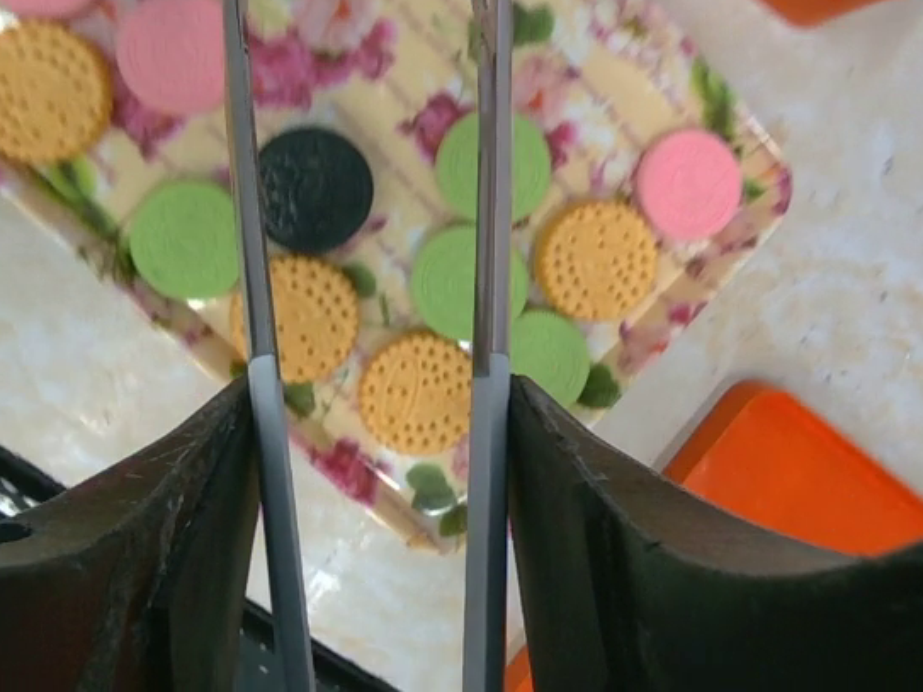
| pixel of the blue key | can't see any blue key |
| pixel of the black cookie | x=315, y=189 |
